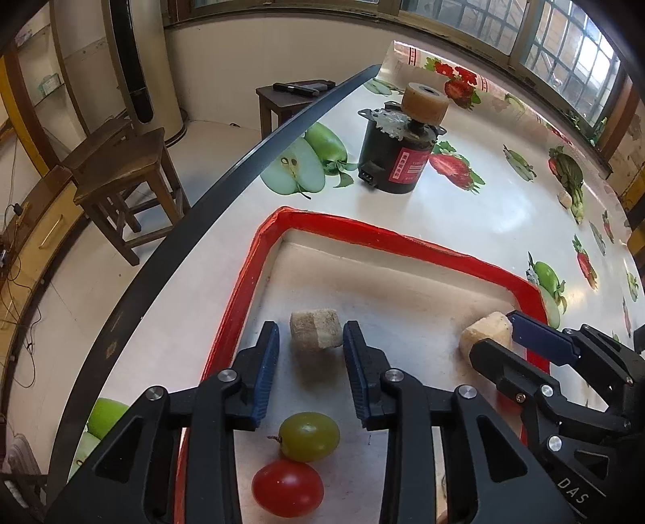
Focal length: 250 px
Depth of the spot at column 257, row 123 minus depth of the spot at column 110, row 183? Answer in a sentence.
The front-to-back separation from the spot at column 110, row 183 back to the spot at column 257, row 123 is 34.6 in.

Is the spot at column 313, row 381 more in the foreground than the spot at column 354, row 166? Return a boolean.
True

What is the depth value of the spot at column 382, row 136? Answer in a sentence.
The camera's distance to the spot at column 382, row 136 comes out to 6.3 in.

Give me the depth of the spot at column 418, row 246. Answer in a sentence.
Seen from the camera, the spot at column 418, row 246 lies at a depth of 5.3 in.

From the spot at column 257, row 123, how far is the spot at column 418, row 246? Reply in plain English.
Straight-line distance, the spot at column 257, row 123 to the spot at column 418, row 246: 66.5 in.

